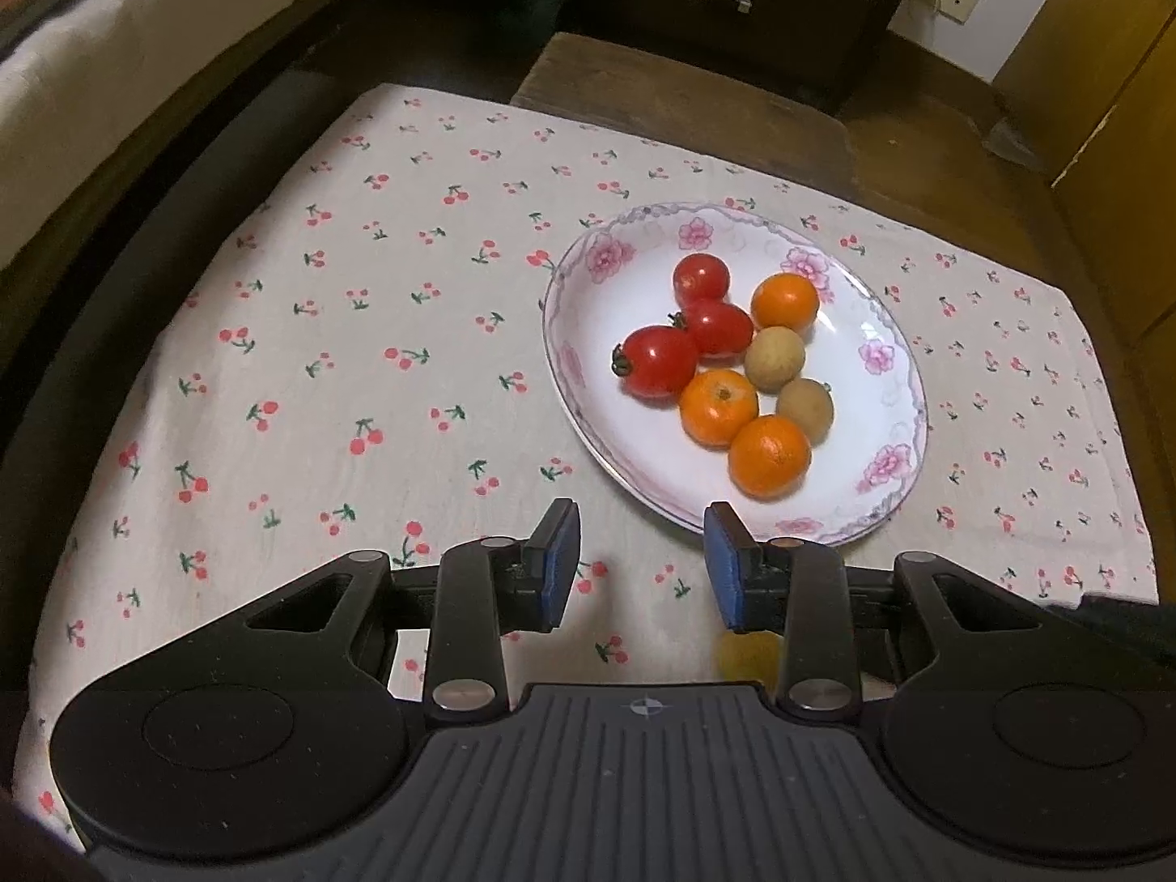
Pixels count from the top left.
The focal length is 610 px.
Q1. I'd like to know the width of the mandarin at (770, 449). (Unit: millimeters) Don't use digits.
A1. thirty-four millimetres

Q2. Say the depth of the cloth at (348, 382). (Unit: millimeters) Don't use digits.
A2. two hundred thirty-one millimetres

